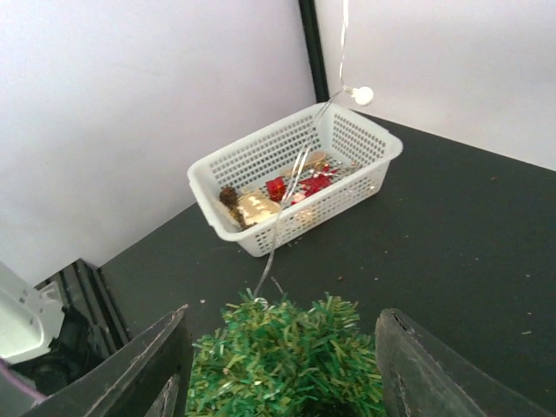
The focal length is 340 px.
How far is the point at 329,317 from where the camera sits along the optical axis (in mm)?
244

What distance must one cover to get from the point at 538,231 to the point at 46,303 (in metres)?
0.688

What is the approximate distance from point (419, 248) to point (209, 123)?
1.718 ft

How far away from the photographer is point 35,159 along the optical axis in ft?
1.993

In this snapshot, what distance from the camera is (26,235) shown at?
2.141 ft

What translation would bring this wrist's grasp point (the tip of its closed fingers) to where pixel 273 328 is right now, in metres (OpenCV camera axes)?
(-0.004, 0.036, 0.101)

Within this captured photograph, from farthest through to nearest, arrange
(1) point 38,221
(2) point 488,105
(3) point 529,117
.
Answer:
(1) point 38,221 → (2) point 488,105 → (3) point 529,117

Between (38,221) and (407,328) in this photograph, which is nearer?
(407,328)

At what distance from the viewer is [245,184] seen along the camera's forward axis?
2.445ft

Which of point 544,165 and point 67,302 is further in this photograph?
point 67,302

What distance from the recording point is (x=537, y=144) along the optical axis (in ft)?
1.911

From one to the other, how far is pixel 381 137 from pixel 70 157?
1.913 ft

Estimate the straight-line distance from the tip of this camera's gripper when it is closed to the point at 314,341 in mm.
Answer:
125

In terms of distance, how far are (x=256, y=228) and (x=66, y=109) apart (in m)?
0.415

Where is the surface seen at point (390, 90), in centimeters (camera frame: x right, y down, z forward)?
(26.3, -26.9, 76.8)

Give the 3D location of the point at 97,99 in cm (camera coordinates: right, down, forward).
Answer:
(-32.9, -20.5, 62.7)

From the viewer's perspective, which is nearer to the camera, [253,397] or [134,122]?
[253,397]

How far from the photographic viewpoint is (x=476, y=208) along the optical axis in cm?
56.6

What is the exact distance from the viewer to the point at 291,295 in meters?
0.537

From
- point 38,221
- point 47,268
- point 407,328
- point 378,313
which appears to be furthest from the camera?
point 47,268

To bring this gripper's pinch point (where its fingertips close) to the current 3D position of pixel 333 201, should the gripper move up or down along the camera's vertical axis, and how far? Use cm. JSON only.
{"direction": "up", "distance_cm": 4.6}

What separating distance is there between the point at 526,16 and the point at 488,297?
0.408 metres

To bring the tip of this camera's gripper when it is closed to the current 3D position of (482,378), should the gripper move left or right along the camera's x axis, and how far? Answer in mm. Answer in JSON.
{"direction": "right", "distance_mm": 32}

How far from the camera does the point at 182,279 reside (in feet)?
2.040

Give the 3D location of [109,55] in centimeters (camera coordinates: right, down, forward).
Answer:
(-29.9, -27.9, 60.8)

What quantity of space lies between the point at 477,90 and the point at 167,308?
0.673m

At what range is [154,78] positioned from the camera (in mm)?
672
